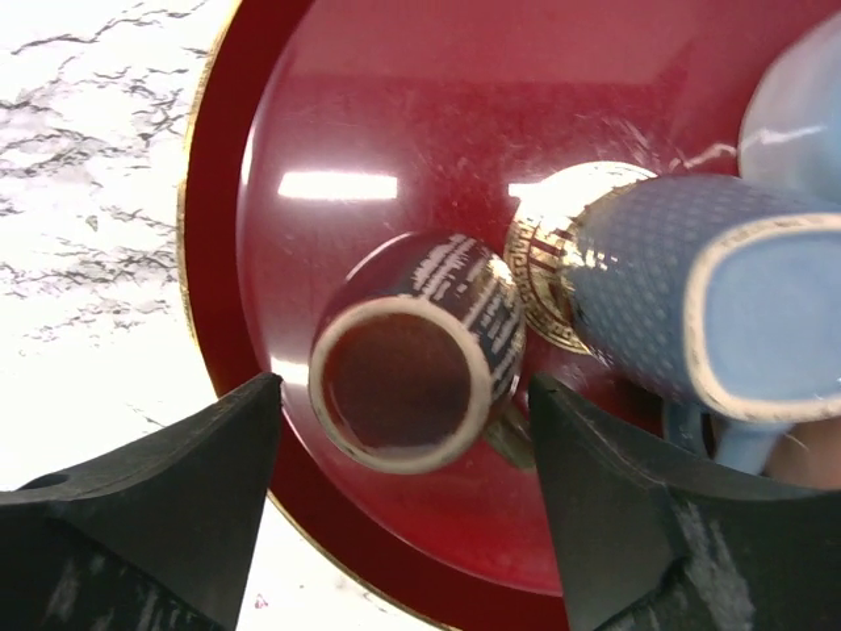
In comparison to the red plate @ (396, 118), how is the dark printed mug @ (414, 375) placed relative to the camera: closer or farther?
closer
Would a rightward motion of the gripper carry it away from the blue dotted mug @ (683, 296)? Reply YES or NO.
NO
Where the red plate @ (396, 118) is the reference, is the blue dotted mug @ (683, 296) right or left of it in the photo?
right
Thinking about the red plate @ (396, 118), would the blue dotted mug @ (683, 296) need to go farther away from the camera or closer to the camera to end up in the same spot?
farther
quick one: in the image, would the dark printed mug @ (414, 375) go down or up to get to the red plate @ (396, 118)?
up
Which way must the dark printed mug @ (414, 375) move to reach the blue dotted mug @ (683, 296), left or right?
right
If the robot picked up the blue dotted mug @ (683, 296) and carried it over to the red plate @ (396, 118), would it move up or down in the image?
up
